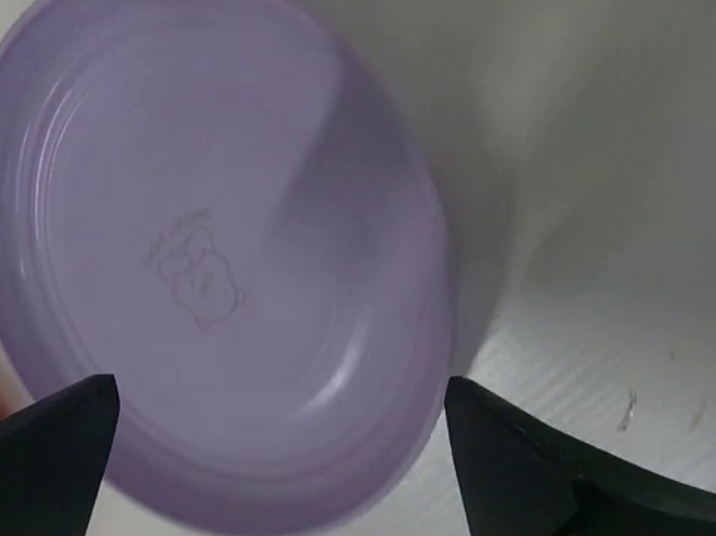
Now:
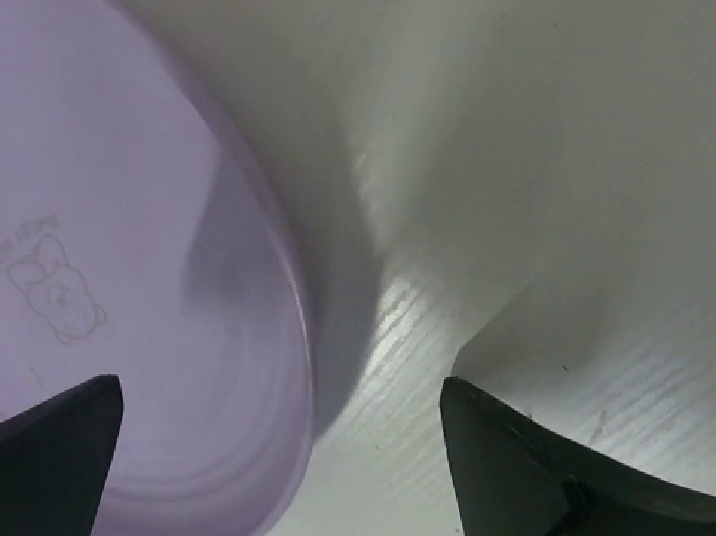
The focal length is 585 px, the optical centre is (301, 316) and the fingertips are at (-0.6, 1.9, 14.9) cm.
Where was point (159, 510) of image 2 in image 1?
[264, 486]
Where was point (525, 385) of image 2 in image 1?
[631, 370]
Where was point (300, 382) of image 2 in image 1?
[429, 353]
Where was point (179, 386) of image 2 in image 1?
[303, 363]
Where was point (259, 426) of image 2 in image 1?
[378, 401]
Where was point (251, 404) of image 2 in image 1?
[374, 379]
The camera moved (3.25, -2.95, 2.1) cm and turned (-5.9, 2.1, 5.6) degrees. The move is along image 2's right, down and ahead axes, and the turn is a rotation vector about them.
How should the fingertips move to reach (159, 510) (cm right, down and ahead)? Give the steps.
In image 1: (264, 486)
Lens distortion: small
Without the rotation = (264, 486) rotated by (5.9, -2.1, -5.6) degrees = (257, 427)
Disparity in x = 257 - 159 = 98 px
Pixels from centre = 257 - 301 = -44 px
Depth = (focal length × move right - pixels from centre × move ahead) / disparity = (585 × 3.25 - (-44) × 2.1) / 98 = (1901.25 - (-92.4)) / 98 = 1993.65 / 98 = 20.3 cm
Right of the camera = (x - centre x) × depth / focal length = (159 - 301) × 20.3 / 585 = -4.9 cm
Down from the camera = (y - centre y) × depth / focal length = (510 - 316) × 20.3 / 585 = 6.7 cm
From the fingertips = (right, down, depth) - fingertips = (-4.9, 6.7, 20.3) - (-0.6, 1.9, 14.9) = (-4.3, 4.8, 5.4) cm
Between the fingers? no
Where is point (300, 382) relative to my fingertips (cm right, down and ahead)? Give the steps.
In image 1: (429, 353)
Lens distortion: small
Without the rotation = (429, 353) rotated by (5.9, -2.1, -5.6) degrees = (407, 281)
Disparity in x = 407 - 300 = 107 px
Pixels from centre = 407 - 301 = 106 px
Depth = (focal length × move right - pixels from centre × move ahead) / disparity = (585 × 3.25 - 106 × 2.1) / 107 = (1901.25 - 222.6) / 107 = 1678.65 / 107 = 15.7 cm
Right of the camera = (x - centre x) × depth / focal length = (300 - 301) × 15.7 / 585 = 0.0 cm
Down from the camera = (y - centre y) × depth / focal length = (382 - 316) × 15.7 / 585 = 1.8 cm
From the fingertips = (right, down, depth) - fingertips = (0.0, 1.8, 15.7) - (-0.6, 1.9, 14.9) = (0.6, -0.1, 0.8) cm
Between the fingers? maybe
